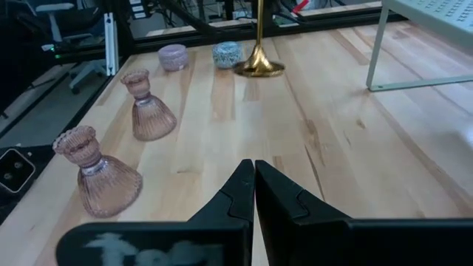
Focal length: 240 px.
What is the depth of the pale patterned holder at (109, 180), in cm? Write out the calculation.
Physical size ≈ 10.2 cm
Edges: (58, 137), (127, 207)
Size in the image = √((127 - 58)² + (207 - 137)²) = 98 px
Depth = focal length × physical size / size in the image = 240 × 10.2 / 98 = 25.0 cm
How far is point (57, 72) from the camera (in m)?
2.766
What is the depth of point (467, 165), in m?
0.260
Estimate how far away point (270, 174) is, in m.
0.088
